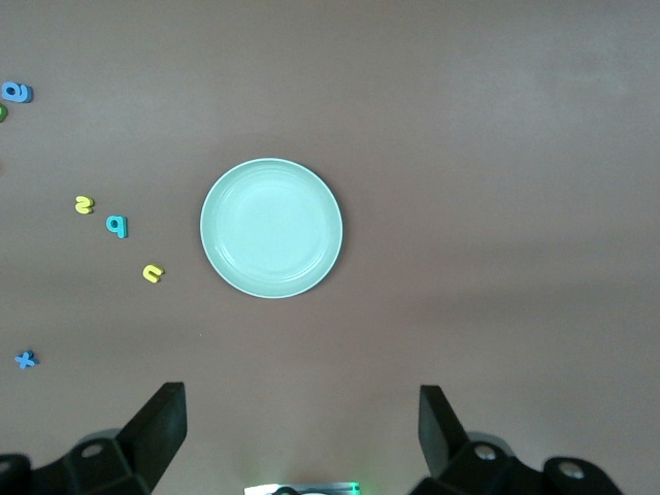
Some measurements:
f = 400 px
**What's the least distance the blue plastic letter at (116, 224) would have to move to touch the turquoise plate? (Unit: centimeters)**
11.5 cm

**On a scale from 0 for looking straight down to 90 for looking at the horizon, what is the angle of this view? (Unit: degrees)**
12 degrees

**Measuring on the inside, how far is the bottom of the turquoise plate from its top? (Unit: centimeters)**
1.6 cm

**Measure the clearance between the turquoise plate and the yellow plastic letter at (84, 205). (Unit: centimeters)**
16.2 cm

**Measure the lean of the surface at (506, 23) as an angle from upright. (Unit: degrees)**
90 degrees

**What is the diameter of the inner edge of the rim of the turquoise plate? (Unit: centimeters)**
18.7 cm

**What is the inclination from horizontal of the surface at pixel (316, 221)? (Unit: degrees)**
7 degrees

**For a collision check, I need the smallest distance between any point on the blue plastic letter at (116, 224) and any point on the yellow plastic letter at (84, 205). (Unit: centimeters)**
2.5 cm

